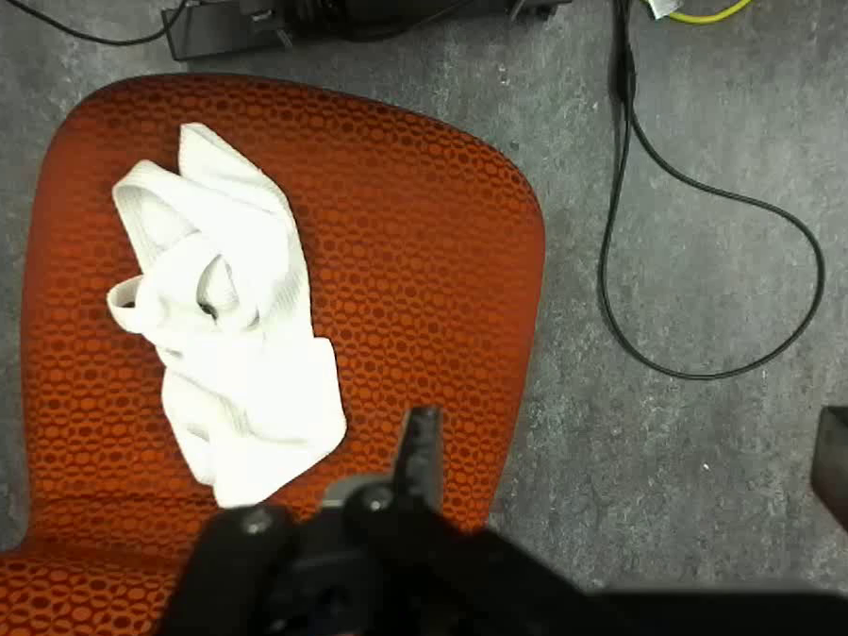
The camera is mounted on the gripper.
The white cloth towel lies at roughly 62.5 centimetres from the camera.
The white cloth towel measures 15.5 centimetres across.
The depth of the seat is 70.5 centimetres.
Lengthwise, the white cloth towel comes in at around 32.4 centimetres.
